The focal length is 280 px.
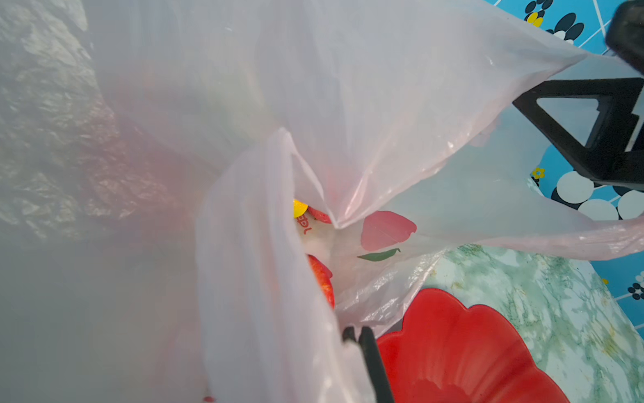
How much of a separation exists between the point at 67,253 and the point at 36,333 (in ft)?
0.133

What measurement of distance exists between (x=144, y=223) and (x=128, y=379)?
89mm

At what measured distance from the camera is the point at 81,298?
0.187 m

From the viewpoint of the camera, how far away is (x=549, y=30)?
18.81 inches

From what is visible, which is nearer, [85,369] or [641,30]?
[641,30]

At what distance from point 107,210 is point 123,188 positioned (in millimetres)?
16

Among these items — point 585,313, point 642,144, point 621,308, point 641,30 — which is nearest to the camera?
point 641,30

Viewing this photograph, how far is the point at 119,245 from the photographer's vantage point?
0.671 ft

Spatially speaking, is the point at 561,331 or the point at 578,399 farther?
the point at 561,331

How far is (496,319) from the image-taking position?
263 millimetres

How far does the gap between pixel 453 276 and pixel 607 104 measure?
0.806ft

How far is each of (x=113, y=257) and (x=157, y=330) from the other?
0.175ft

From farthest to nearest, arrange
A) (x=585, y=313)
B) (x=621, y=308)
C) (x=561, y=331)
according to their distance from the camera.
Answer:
(x=621, y=308)
(x=585, y=313)
(x=561, y=331)

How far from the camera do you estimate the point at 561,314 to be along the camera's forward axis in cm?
40.0

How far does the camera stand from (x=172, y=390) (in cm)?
18.4

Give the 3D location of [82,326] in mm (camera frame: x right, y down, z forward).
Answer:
(-134, 66, 182)

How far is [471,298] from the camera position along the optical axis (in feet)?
1.100

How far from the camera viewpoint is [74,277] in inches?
7.44

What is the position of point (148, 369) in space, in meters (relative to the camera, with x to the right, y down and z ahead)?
(-0.100, 0.092, 0.185)

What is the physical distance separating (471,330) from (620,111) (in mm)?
207

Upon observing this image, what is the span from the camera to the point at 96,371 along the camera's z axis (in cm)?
17.7

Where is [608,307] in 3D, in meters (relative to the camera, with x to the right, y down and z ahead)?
(0.554, 0.194, 0.477)

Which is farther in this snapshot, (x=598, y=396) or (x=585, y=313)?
(x=585, y=313)
